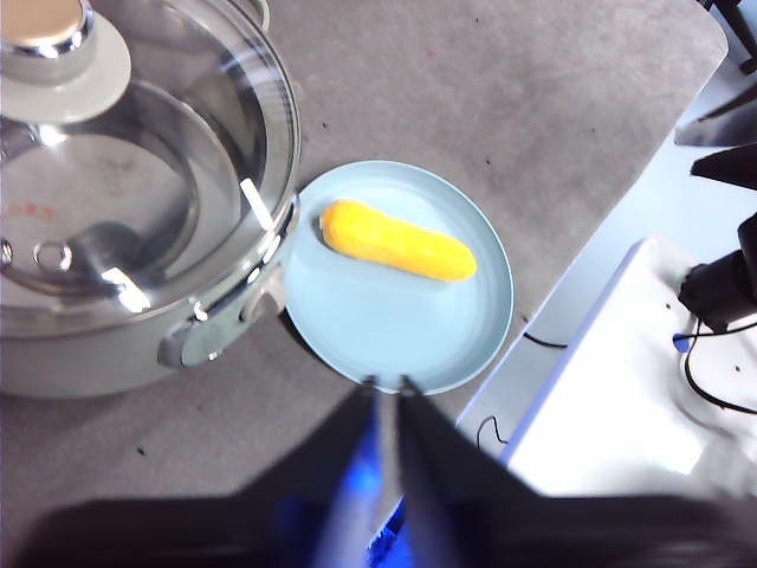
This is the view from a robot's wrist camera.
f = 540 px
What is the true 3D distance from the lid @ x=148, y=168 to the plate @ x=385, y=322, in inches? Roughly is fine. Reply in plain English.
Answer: The distance of the lid @ x=148, y=168 from the plate @ x=385, y=322 is about 8 inches.
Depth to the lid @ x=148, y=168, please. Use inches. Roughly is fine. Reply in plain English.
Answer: The picture puts the lid @ x=148, y=168 at a depth of 15 inches.
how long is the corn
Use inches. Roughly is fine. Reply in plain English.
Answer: The object referred to as the corn is roughly 5 inches long.
